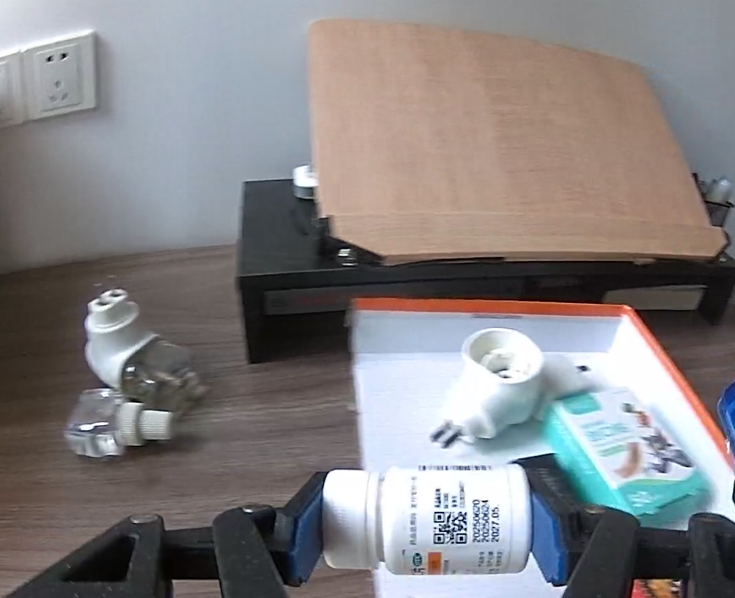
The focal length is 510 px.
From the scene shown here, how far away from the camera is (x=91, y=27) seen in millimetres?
412

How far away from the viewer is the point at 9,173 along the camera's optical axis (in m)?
0.463

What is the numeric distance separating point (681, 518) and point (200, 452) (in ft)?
1.045

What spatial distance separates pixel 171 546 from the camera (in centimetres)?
8.7

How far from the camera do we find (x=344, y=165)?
392mm

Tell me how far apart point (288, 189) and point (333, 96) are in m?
0.105

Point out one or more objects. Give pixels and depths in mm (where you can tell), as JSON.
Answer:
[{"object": "white pill bottle", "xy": [430, 528], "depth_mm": 115}, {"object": "black monitor stand", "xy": [430, 291], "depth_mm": 395}, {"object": "white plug adapter", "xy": [502, 390], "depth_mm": 300}, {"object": "orange-rimmed white tray", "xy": [671, 366]}, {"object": "teal box", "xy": [626, 452], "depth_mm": 277}, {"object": "tilted wooden board", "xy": [492, 146], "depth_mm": 423}]

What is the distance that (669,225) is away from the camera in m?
0.412

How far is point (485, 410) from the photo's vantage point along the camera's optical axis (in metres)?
0.304

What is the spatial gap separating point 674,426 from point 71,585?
374 millimetres

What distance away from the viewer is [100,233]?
0.530 m

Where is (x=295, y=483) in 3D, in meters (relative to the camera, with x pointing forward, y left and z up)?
(0.297, 0.046, -0.110)

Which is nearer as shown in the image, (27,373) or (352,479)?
(352,479)

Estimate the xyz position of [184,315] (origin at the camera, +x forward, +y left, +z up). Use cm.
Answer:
(43.9, 16.4, -1.2)

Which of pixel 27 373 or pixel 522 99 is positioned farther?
pixel 522 99

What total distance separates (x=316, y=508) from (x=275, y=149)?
0.464 metres

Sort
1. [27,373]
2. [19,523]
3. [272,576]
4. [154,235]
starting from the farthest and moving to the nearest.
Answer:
[154,235] → [27,373] → [19,523] → [272,576]

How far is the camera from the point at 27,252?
0.518 metres
